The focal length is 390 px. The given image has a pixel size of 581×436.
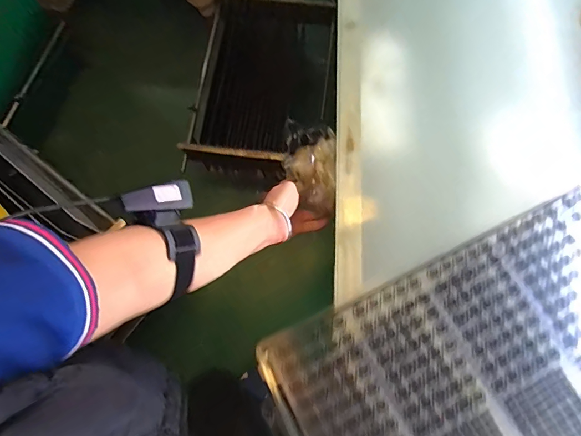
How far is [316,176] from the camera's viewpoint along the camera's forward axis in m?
0.54

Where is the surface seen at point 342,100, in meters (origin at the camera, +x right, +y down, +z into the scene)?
(0.074, -0.165, 0.536)

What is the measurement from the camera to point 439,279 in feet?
1.50

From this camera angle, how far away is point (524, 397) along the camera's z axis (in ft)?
1.37

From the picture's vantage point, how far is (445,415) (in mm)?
415

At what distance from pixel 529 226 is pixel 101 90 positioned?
169.0cm

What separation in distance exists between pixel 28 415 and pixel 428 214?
53.6cm

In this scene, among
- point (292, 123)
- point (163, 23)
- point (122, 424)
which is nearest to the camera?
point (122, 424)

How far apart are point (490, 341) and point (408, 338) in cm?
9.5

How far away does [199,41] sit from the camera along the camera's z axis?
1.66m

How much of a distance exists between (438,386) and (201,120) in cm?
106.5

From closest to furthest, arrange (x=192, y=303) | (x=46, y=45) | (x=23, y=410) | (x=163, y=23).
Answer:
1. (x=23, y=410)
2. (x=192, y=303)
3. (x=46, y=45)
4. (x=163, y=23)

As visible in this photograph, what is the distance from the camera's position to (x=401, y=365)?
17.06 inches

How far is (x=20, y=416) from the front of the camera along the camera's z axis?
0.570 ft

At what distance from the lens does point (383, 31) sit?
600 mm

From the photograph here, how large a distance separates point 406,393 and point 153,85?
1658 mm

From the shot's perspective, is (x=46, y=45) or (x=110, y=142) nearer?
(x=46, y=45)

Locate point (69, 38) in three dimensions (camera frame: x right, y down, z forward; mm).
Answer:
(-825, -672, 1500)

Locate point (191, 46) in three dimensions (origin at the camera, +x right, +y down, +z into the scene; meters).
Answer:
(-0.416, -0.726, 1.666)

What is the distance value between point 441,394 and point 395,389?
5.1cm

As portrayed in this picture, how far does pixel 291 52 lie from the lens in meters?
1.33

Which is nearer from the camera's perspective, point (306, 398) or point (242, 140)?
point (306, 398)

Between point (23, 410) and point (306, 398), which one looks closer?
point (23, 410)
